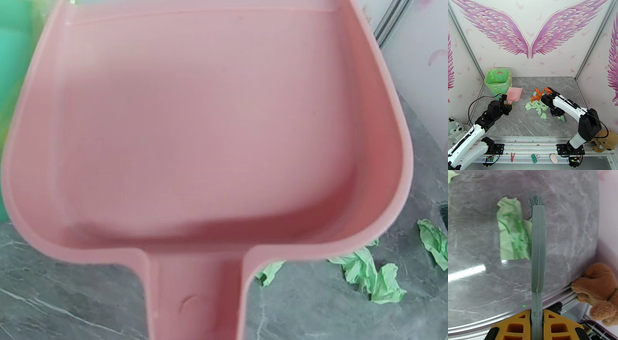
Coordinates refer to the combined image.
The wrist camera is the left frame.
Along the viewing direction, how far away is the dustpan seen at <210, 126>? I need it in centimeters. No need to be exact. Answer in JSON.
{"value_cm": 12}
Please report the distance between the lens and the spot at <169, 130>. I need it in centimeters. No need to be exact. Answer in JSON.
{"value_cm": 12}
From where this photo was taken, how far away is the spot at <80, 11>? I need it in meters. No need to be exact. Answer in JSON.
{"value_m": 0.14}
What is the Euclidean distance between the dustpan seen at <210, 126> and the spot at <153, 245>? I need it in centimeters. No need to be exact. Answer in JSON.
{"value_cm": 5}
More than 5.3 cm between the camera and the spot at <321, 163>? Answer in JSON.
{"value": true}
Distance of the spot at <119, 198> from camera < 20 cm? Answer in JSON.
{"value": true}
